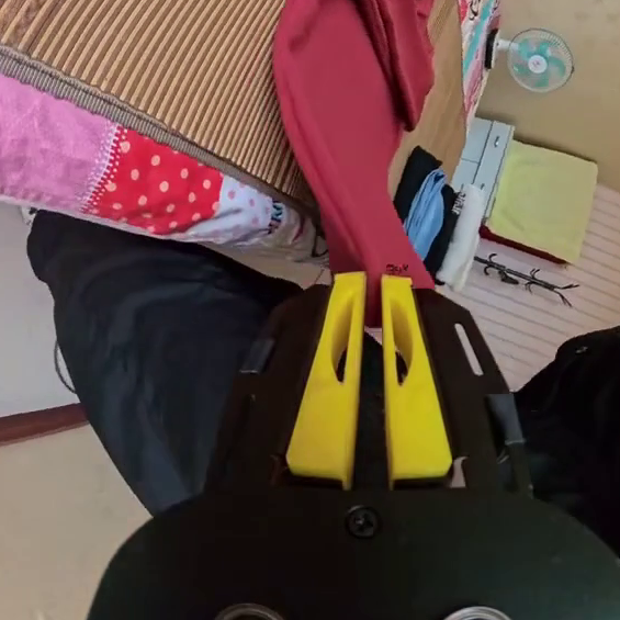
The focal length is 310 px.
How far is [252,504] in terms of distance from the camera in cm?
5.6

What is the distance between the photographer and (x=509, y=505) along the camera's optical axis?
1.75 inches

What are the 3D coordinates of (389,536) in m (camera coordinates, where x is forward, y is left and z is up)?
(0.047, -0.012, -0.041)

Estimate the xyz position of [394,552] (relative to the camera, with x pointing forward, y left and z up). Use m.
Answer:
(0.044, -0.012, -0.043)

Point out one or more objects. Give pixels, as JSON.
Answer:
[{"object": "wall fan", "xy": [537, 60]}, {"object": "red long sleeve", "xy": [351, 74]}, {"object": "patterned quilt", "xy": [10, 139]}]

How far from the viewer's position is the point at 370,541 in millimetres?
46

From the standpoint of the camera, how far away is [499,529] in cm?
4.2

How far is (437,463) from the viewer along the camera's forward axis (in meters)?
0.061

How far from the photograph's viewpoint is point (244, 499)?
0.186 feet

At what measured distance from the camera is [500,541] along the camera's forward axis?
40mm

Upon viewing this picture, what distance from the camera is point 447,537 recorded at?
0.144ft
